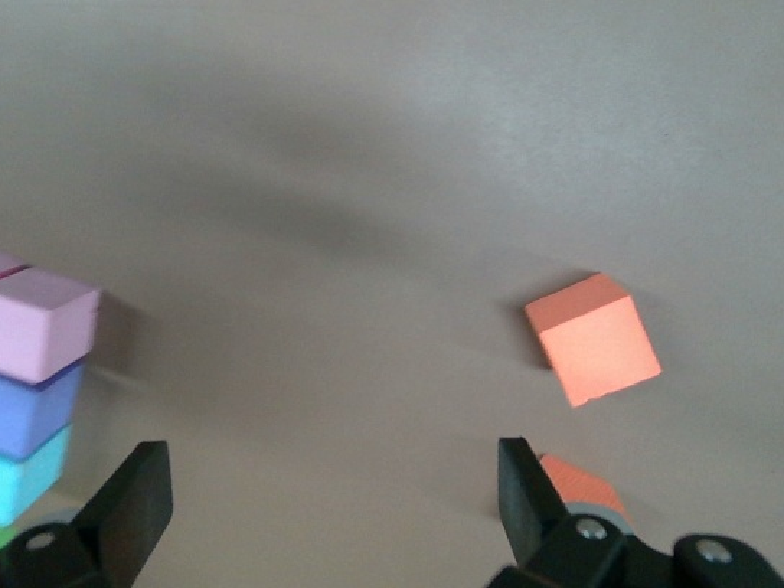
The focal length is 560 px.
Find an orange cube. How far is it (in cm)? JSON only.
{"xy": [588, 324], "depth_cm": 36.5}
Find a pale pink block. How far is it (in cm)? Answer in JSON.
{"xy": [33, 317], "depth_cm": 39.6}
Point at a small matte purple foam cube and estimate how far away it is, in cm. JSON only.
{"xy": [9, 415], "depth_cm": 42.2}
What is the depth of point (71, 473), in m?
0.500
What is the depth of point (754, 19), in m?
0.368
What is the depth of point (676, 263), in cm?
40.7
